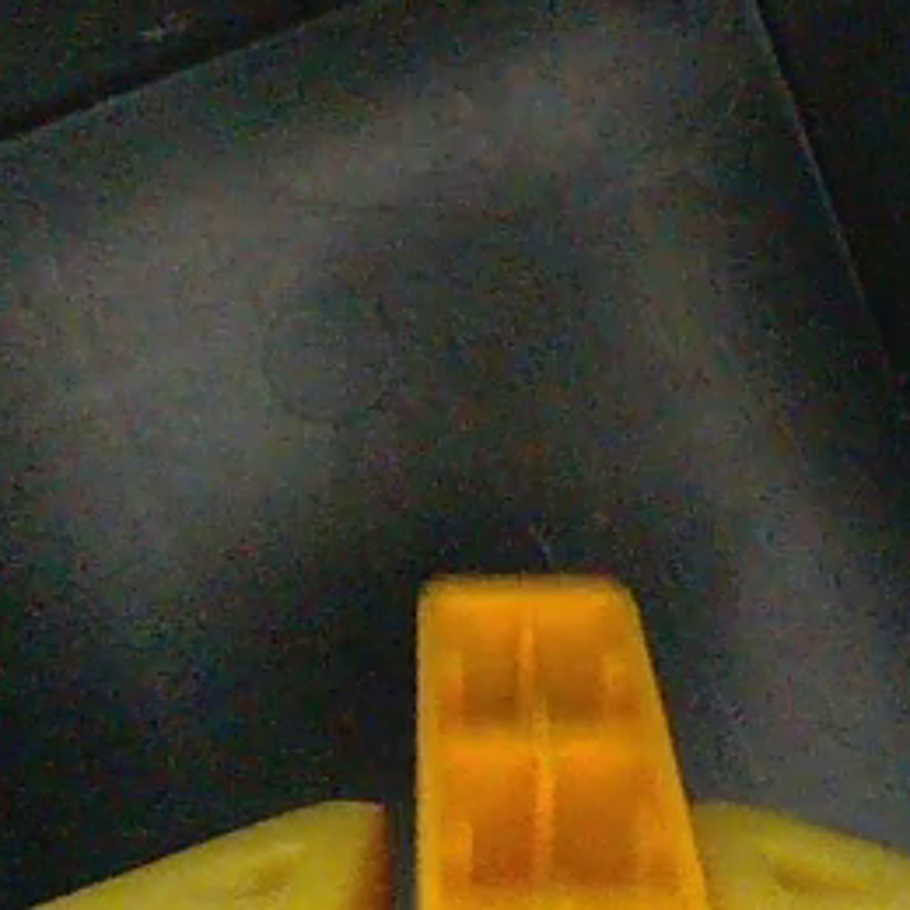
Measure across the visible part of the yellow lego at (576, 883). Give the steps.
True span ≈ 1.5 cm
Endpoints: (418, 883), (701, 883)
Span in the image = 701 − 418 = 283 px
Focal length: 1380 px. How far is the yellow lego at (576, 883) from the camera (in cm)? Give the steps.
Distance from the camera = focal length × true span / span in the image = 1380 × 1.5 / 283 = 7.3 cm
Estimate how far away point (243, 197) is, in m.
0.12
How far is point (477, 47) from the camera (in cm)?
12.4
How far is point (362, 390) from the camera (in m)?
0.13
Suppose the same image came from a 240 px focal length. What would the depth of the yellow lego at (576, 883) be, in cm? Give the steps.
Distance from the camera = focal length × true span / span in the image = 240 × 1.5 / 283 = 1.3 cm
